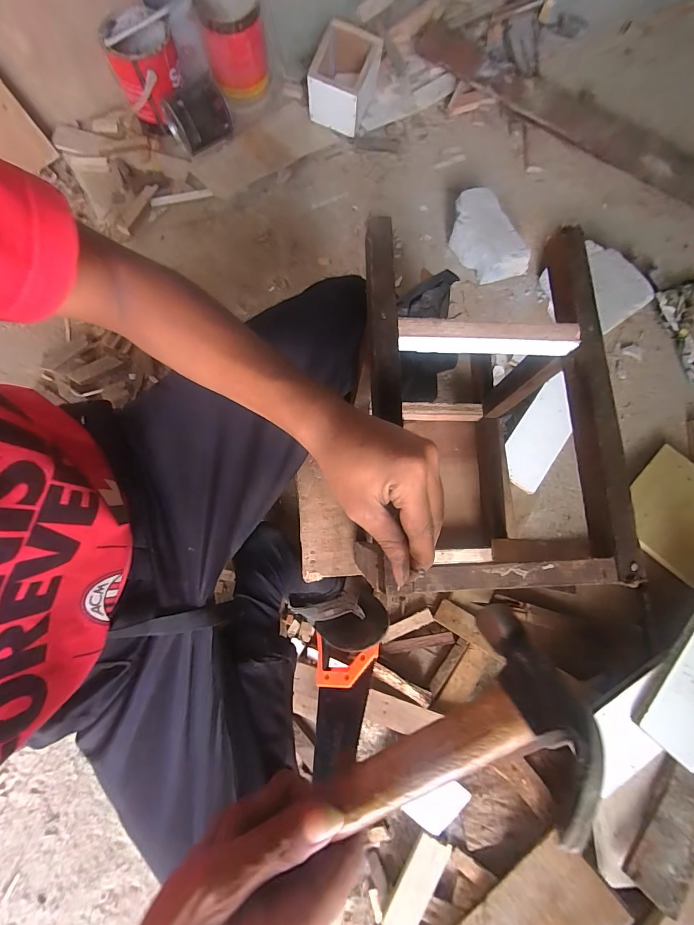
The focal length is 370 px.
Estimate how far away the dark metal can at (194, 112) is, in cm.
88.7
